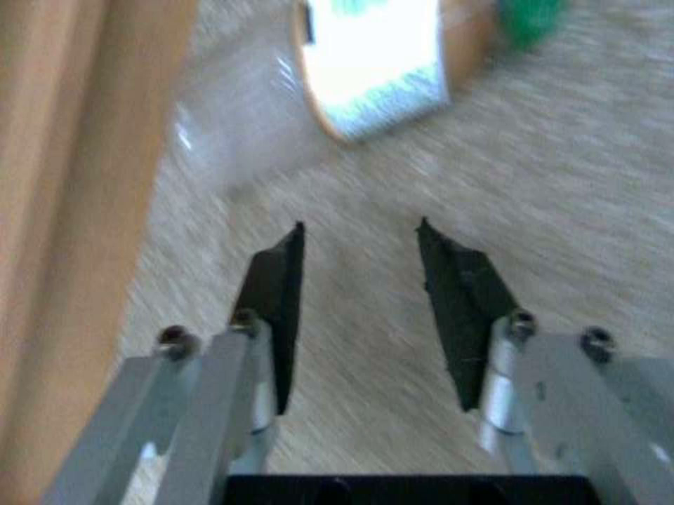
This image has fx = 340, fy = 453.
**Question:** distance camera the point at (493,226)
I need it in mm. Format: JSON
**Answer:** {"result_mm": 146}

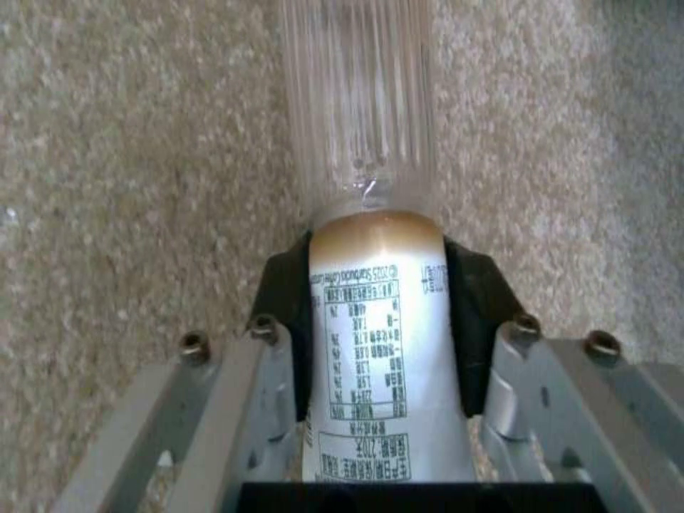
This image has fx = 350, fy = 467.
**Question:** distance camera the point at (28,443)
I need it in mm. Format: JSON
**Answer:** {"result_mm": 93}

